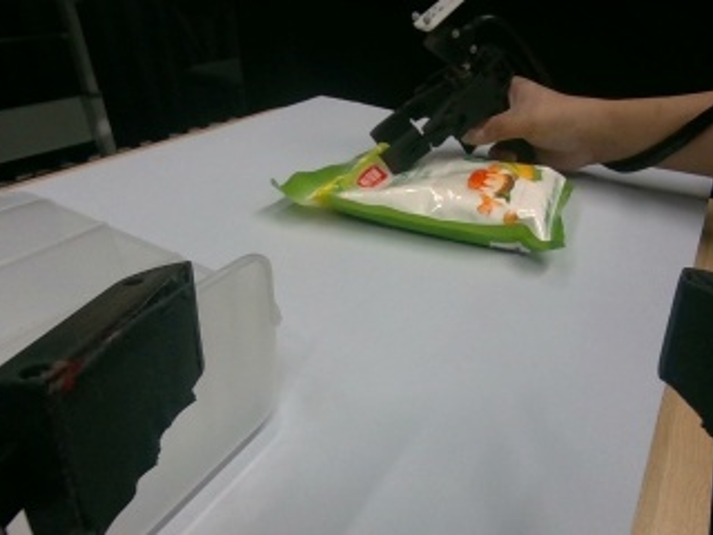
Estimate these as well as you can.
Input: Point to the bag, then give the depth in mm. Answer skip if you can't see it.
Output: <460, 201>, 340 mm
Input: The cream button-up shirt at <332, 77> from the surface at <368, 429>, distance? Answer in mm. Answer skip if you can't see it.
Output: skip
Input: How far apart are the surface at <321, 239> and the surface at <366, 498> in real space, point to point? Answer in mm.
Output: 205 mm.
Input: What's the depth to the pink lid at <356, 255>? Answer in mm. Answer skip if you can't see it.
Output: skip
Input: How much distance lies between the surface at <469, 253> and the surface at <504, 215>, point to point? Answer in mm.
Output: 36 mm.
